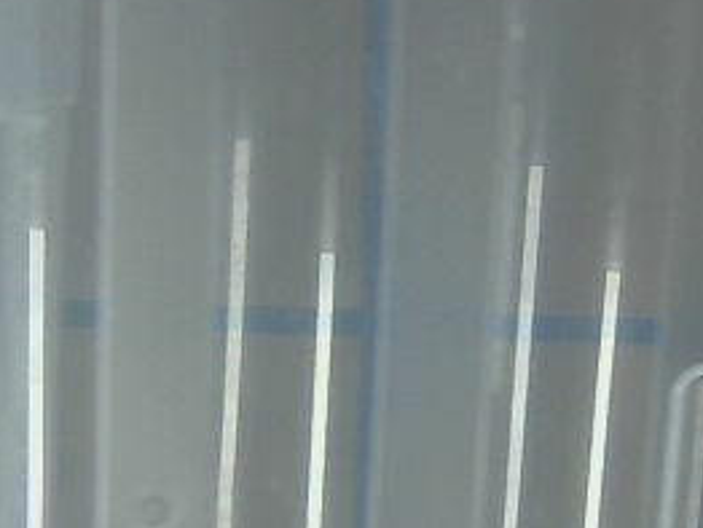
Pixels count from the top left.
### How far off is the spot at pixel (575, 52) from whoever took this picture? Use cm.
around 44.5 cm

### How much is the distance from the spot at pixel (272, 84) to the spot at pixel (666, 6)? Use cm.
around 14.3 cm

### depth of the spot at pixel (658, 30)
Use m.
around 0.443 m

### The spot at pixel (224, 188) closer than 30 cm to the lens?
no

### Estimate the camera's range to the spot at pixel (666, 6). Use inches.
around 17.4 in

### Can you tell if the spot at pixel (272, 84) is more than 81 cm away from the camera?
no

